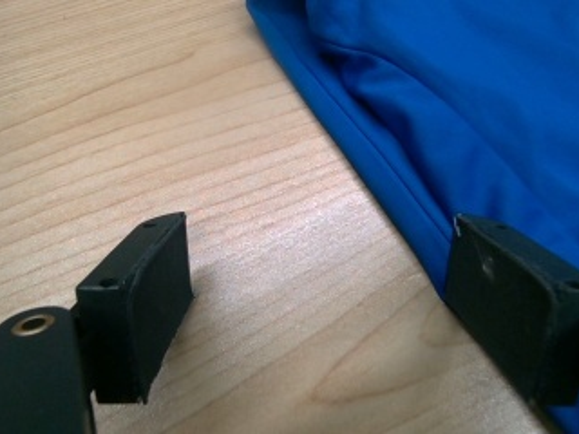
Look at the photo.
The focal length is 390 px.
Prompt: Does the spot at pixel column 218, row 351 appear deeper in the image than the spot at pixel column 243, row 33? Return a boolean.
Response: false

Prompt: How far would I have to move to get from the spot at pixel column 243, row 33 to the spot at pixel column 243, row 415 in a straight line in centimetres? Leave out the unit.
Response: 14

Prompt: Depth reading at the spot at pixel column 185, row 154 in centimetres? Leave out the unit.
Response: 13

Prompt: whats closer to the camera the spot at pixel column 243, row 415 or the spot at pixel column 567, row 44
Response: spot at pixel column 243, row 415

